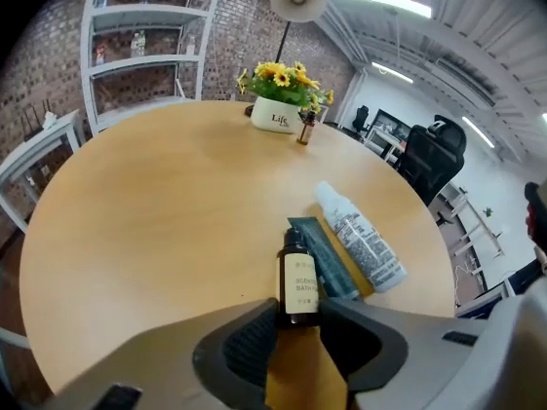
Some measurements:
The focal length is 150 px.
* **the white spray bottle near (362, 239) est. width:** 3.8 cm
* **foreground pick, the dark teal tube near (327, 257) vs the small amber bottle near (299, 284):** the small amber bottle
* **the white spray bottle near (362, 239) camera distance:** 14.0 cm
